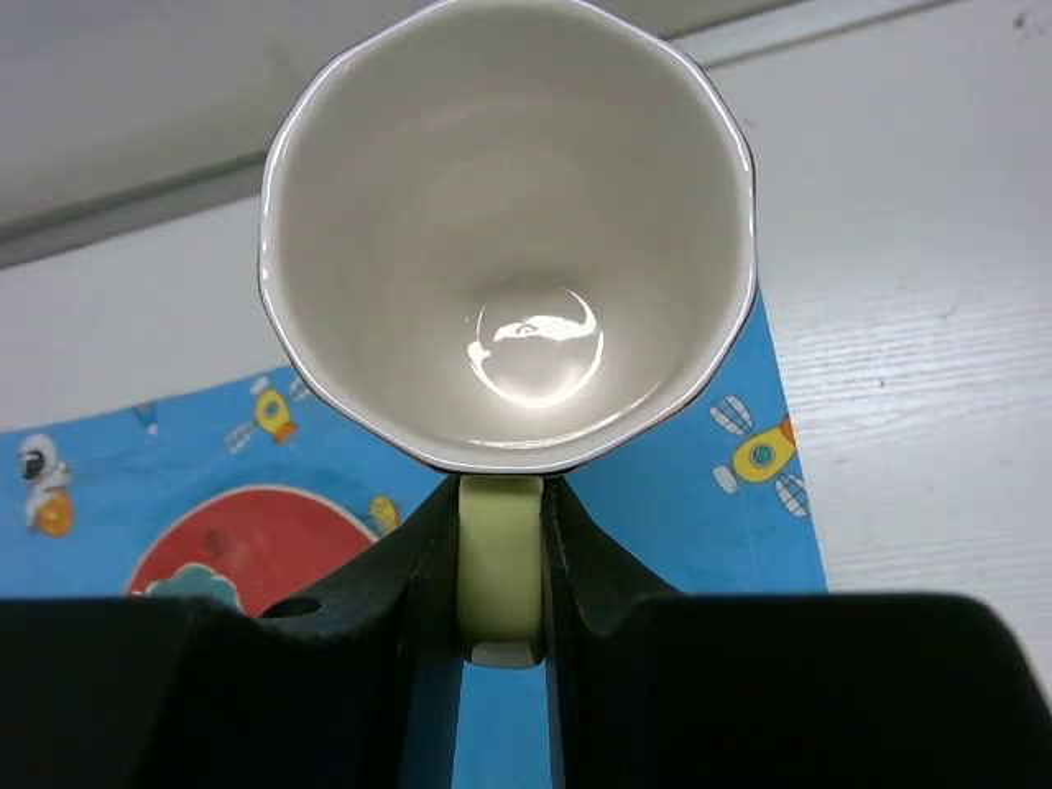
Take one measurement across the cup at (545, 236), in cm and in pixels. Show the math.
Real size ≈ 8.1 cm
Edges: (260, 236), (755, 236)
Apparent size = 755 - 260 = 495 px
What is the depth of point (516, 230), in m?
0.14
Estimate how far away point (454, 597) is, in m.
0.08
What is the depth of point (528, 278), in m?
0.15
